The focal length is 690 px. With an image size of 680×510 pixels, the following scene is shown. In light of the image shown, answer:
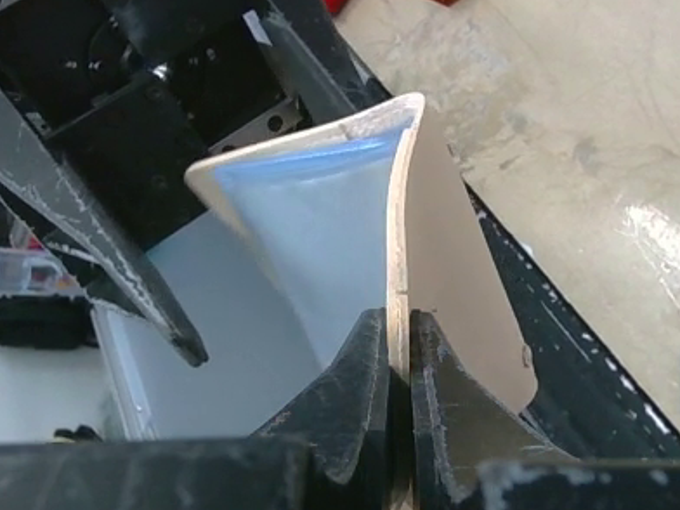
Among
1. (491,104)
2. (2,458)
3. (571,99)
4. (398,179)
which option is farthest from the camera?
(491,104)

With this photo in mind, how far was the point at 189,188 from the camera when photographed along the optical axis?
8.09 inches

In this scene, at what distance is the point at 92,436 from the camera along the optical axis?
104.26 inches

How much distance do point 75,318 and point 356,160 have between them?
291.1 cm

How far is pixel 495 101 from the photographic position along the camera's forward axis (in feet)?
1.44

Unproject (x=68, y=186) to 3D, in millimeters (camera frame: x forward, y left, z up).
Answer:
(183, 70, 18)

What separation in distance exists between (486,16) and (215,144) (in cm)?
28.2

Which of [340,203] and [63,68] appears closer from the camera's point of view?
[340,203]

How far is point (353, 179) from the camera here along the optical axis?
0.540ft

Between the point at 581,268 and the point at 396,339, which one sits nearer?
the point at 396,339

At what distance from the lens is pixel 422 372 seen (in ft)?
0.34

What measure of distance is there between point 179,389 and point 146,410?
3.76 inches

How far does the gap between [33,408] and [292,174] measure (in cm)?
281.0

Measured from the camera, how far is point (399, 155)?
0.482 ft

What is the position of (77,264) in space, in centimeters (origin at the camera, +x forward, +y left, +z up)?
(22.3, 8.2, -0.3)

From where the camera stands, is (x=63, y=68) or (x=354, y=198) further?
(x=63, y=68)

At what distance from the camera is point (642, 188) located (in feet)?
1.15

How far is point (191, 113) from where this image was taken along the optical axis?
0.752 ft

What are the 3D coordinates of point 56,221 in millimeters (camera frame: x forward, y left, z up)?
(182, 72, 9)

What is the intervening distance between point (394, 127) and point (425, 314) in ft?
0.16

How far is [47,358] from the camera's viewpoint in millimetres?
2859

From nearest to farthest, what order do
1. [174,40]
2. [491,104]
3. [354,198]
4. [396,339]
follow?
1. [396,339]
2. [354,198]
3. [174,40]
4. [491,104]

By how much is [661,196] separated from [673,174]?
0.01 metres
